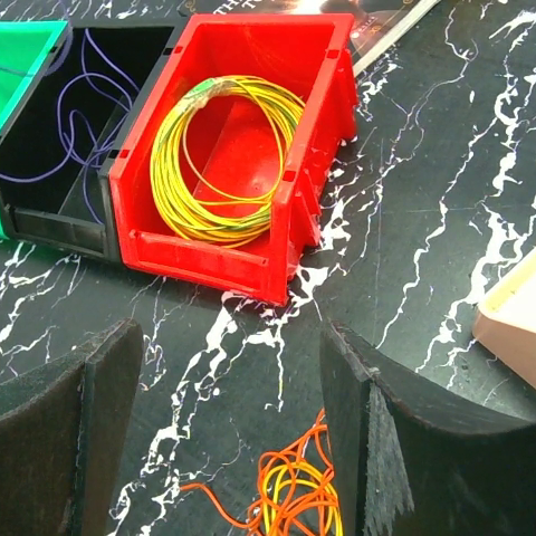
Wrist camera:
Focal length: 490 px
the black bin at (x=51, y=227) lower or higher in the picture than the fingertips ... higher
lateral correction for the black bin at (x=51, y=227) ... left
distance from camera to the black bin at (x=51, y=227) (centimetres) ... 35.6
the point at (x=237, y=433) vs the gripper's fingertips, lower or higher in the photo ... lower
